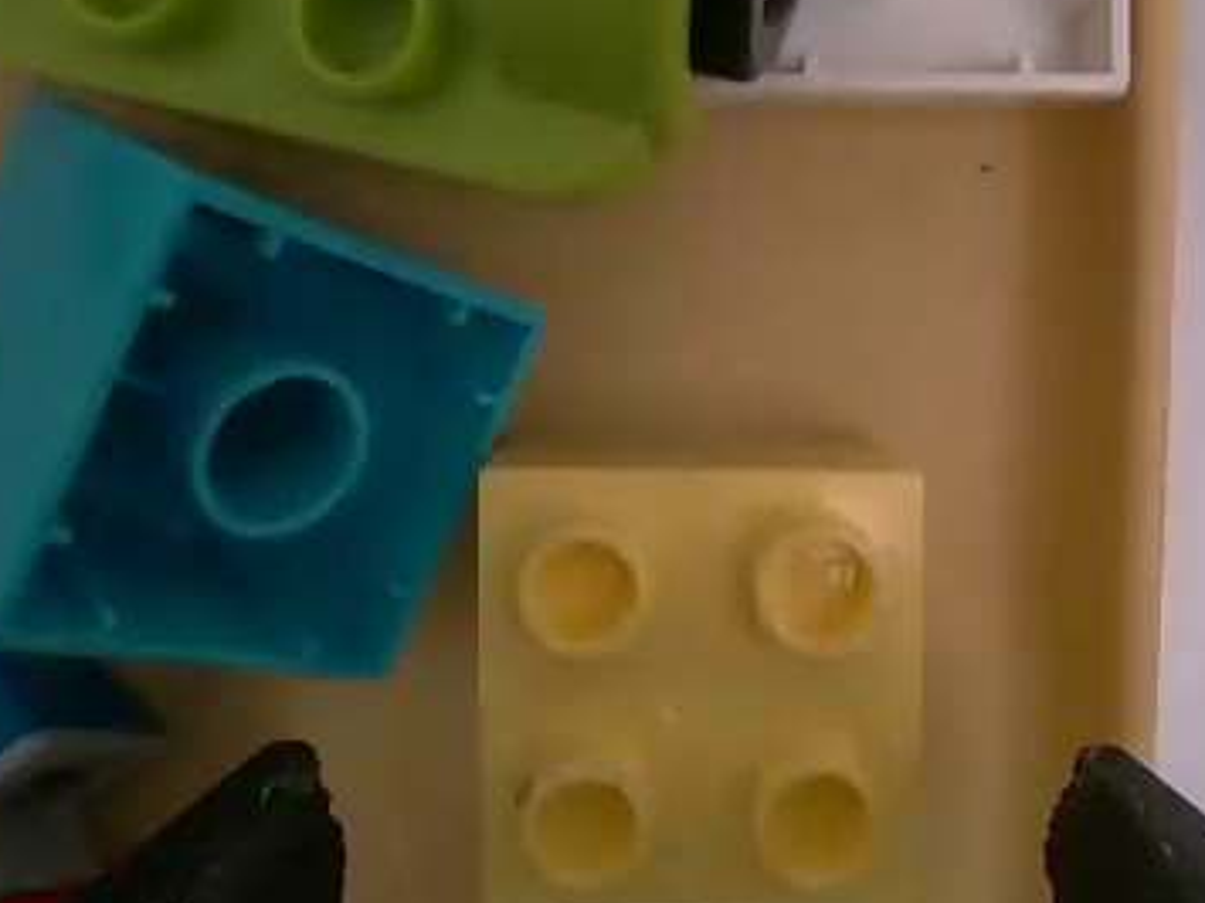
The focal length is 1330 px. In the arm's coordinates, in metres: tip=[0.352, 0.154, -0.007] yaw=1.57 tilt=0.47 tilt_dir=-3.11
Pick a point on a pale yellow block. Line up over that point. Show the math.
Pale yellow block: pixel (704, 684)
Where the gripper would land: (691, 813)
Gap right in the picture ~ 0.001 m
Gap up in the picture ~ 0.009 m
Picture right, in the arm's axes = (cos(yaw), sin(yaw)) = (cos(1.57), sin(1.57)) = (0.001, 1.000)
Picture up, in the arm's axes = (-sin(yaw), cos(yaw)) = (-1.000, 0.001)
Move = gap right * picture right + gap up * picture up = 0.001 * (0.001, 1.000) + 0.009 * (-1.000, 0.001) = (-0.009, 0.001) m
Target = tip + move = (0.352, 0.154) + (-0.009, 0.001) = (0.343, 0.155) m
Distance to move = sqrt((-0.009)**2 + 0.001**2) = 0.009 m
Lined up already (within 0.02 m)? 0.009 < 0.02, so yes
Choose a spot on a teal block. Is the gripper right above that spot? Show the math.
Teal block: pixel (39, 398)
Where the gripper would land: (691, 813)
Gap right in the picture ~ -0.042 m
Gap up in the picture ~ 0.031 m
Picture right, in the arm's axes = (cos(yaw), sin(yaw)) = (cos(1.57), sin(1.57)) = (0.001, 1.000)
Picture up, in the arm's axes = (-sin(yaw), cos(yaw)) = (-1.000, 0.001)
Move = gap right * picture right + gap up * picture up = -0.042 * (0.001, 1.000) + 0.031 * (-1.000, 0.001) = (-0.031, -0.042) m
Target = tip + move = (0.352, 0.154) + (-0.031, -0.042) = (0.321, 0.112) m
Distance to move = sqrt((-0.031)**2 + (-0.042)**2) = 0.052 m
Lined up (within 0.02 m)? 0.052 >= 0.02, so no
